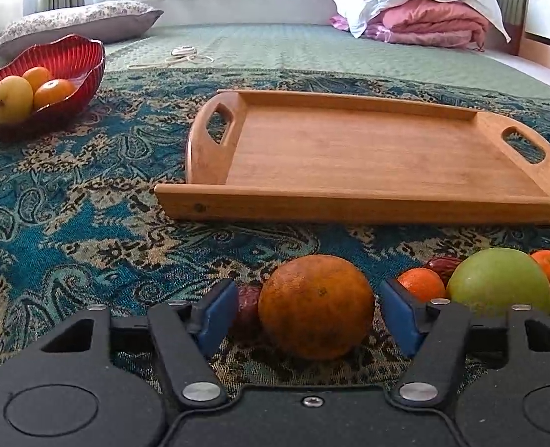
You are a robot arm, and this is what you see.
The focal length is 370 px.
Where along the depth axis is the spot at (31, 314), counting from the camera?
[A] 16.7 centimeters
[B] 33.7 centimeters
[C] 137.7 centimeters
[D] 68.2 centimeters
A
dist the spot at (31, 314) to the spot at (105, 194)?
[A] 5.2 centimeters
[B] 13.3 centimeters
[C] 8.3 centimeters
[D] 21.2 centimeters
B
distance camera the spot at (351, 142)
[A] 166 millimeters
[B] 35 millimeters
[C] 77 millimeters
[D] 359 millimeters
D
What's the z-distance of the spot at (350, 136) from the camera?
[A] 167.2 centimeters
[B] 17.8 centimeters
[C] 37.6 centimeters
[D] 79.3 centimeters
C
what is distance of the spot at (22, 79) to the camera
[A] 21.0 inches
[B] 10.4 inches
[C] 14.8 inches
C
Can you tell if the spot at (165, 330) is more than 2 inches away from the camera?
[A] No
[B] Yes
B
